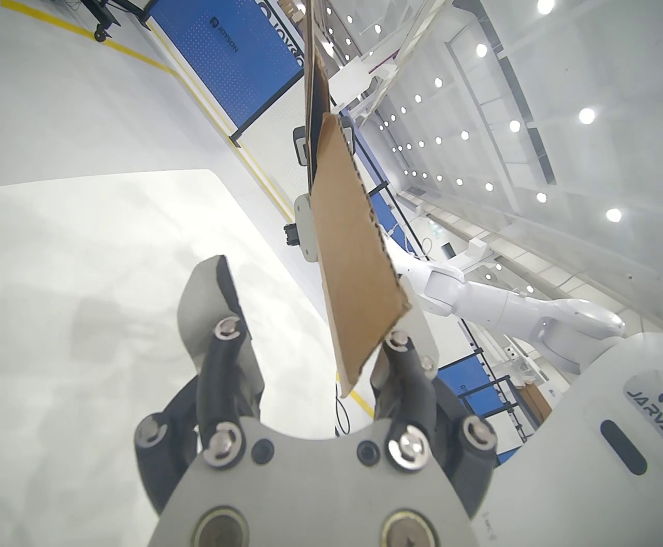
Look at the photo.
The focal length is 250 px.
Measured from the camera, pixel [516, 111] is 3.75m away.
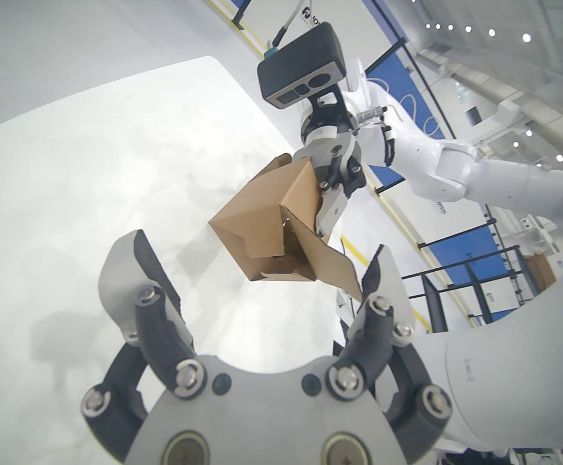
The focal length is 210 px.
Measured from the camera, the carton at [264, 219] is 0.17m away.
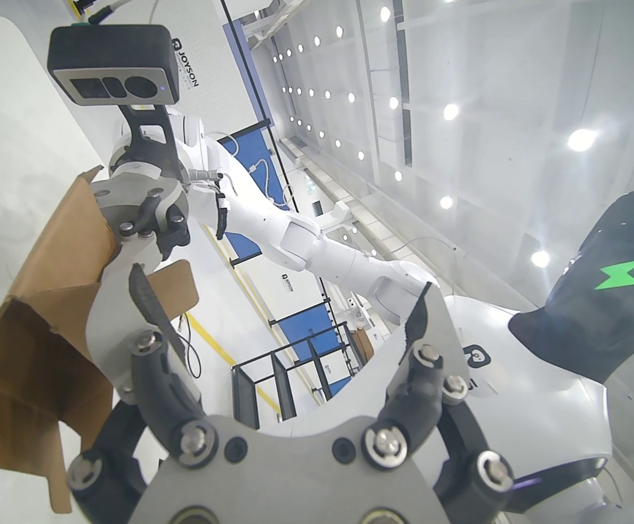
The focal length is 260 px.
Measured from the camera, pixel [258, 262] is 3.56m away.
